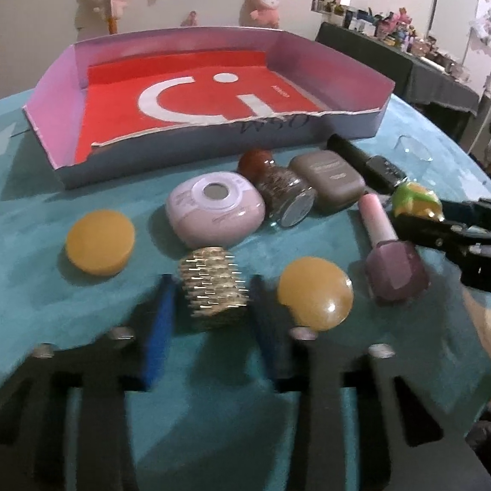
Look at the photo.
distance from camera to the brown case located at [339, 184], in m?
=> ~0.157 meters
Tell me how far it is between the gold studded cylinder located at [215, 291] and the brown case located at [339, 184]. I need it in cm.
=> ~11.0 centimeters
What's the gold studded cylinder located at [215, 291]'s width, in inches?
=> ~1.0 inches
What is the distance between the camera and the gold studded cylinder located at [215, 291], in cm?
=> ~10.6 centimeters
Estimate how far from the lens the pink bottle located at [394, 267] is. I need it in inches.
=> ~4.5 inches
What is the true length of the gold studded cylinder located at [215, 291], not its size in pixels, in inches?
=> ~1.4 inches
